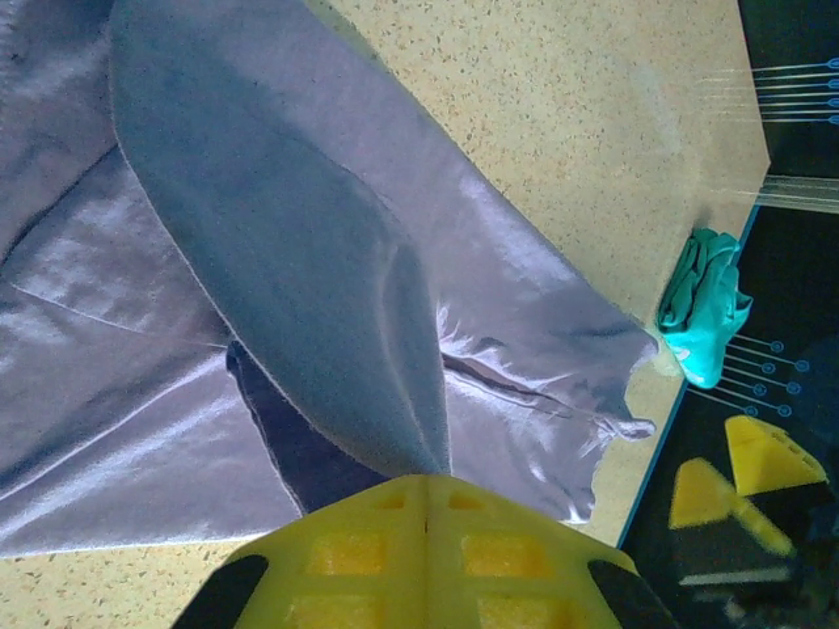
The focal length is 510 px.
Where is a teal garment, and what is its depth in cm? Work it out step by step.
Pixel: (703, 308)
Endpoints: (680, 363), (734, 239)
Apparent span = √((734 - 680)² + (363 - 239)²) = 135 px
Physical span ≈ 17.3 cm
Depth = focal length × physical span / apparent span = 510 × 17.3 / 135 = 65.4 cm
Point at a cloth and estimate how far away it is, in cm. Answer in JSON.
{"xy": [226, 125], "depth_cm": 21.6}
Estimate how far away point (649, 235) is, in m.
0.557
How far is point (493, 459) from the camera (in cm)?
45.1
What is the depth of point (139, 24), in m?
0.186
